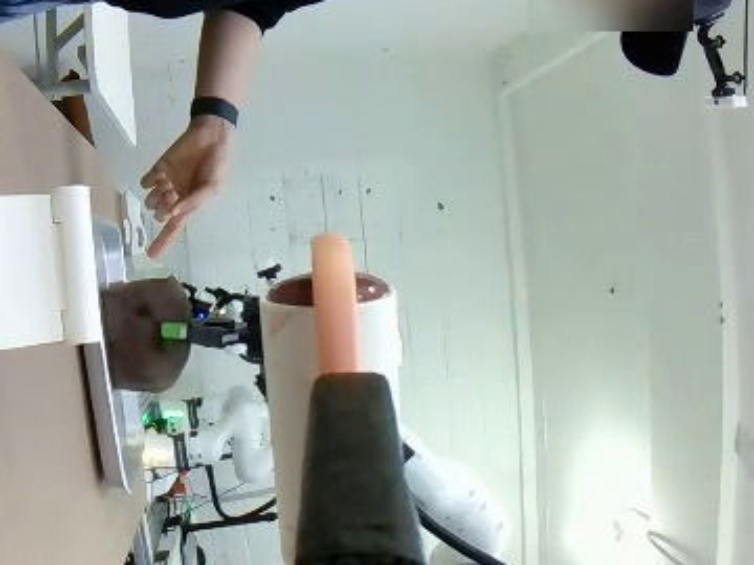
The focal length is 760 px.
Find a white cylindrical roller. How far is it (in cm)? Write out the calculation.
Position in the image: (72, 199)
Edges: (69, 186), (84, 344)
Span in pixels = √((84 − 69)² + (344 − 186)²) = 159 px
True span ≈ 10.7 cm
Distance from the camera = focal length × true span ÷ span in pixels = 760 × 10.7 ÷ 159 = 51.1 cm
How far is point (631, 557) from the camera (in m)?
3.04
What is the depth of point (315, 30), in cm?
379.9
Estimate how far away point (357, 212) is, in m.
3.94
